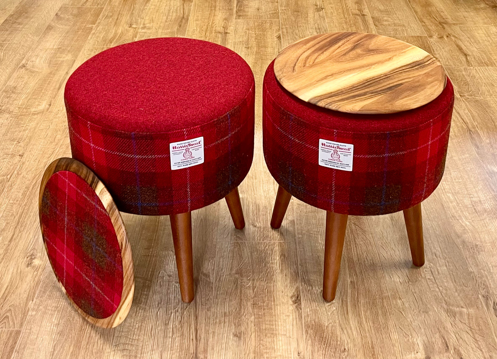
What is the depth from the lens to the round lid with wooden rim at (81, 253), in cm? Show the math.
Edges: (58, 158), (115, 326)
Physical span across the view ≈ 36.8 cm
Apparent span = √((115 - 58)² + (326 - 158)²) = 177 px
Focal length ≈ 580 px
Distance = focal length · physical span / apparent span = 580 · 36.8 / 177 = 120.6 cm
